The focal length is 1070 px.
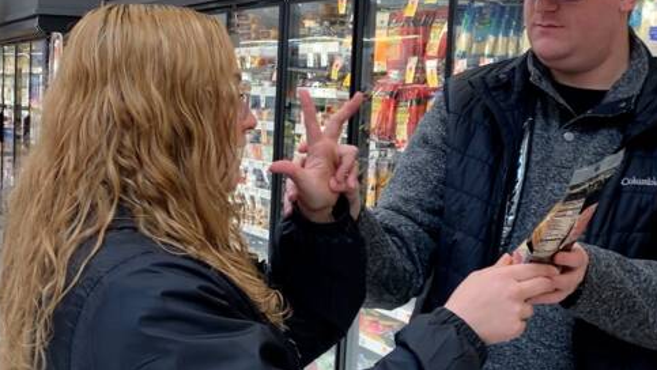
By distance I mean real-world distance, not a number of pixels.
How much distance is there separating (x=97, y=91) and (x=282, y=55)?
3.07 metres

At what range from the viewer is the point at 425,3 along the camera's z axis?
12.0 feet

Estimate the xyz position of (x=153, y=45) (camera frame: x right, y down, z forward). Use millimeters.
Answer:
(-220, -176, 1389)

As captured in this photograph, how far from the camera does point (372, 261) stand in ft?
5.58

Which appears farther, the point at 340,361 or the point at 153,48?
the point at 340,361

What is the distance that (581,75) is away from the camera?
1.68m

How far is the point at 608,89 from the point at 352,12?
2289 mm

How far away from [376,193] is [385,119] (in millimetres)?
314

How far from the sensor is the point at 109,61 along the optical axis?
4.57ft

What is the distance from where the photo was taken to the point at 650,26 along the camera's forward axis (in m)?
2.86

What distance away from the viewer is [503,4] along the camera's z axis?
3.50 metres

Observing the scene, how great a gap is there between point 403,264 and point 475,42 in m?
2.00

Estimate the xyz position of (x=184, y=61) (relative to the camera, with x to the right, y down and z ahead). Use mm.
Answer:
(-182, -157, 1395)

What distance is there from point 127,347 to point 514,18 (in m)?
2.53

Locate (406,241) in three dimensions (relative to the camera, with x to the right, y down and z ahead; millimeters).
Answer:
(129, 94, 1773)

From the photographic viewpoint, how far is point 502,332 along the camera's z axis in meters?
1.29

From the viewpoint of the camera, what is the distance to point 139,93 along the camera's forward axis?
1379mm

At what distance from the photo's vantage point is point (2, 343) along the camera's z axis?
1473 mm

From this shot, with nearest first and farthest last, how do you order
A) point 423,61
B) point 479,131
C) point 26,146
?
point 479,131 < point 423,61 < point 26,146

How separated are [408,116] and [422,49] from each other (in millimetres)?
243

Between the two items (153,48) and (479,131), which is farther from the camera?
(479,131)

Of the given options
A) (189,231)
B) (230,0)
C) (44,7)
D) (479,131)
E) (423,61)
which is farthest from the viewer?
(44,7)

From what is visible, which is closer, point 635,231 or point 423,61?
point 635,231
